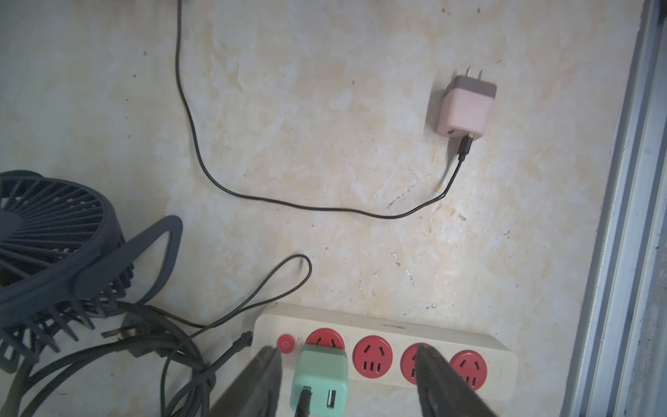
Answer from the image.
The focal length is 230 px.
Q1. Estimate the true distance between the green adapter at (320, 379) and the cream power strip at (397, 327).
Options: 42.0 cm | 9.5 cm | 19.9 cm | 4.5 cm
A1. 9.5 cm

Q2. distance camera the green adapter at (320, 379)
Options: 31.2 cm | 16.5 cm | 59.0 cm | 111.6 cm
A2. 16.5 cm

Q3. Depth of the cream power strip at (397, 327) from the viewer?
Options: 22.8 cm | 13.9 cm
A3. 22.8 cm

